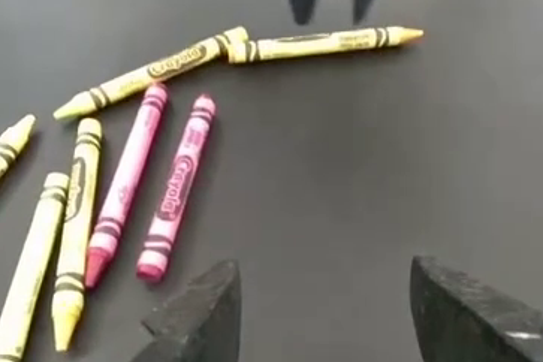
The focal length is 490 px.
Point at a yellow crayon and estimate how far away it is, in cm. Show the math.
Position in the image: (133, 83)
Edge pixels: (54, 116), (245, 34)
Size in pixels = √((245 − 54)² + (116 − 34)²) = 208 px
Real size ≈ 9.1 cm
Distance = focal length × real size ÷ size in pixels = 490 × 9.1 ÷ 208 = 21.4 cm
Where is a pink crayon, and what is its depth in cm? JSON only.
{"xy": [163, 232], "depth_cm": 16.3}
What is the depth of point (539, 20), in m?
0.243
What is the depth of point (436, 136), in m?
0.197
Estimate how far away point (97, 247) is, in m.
0.159
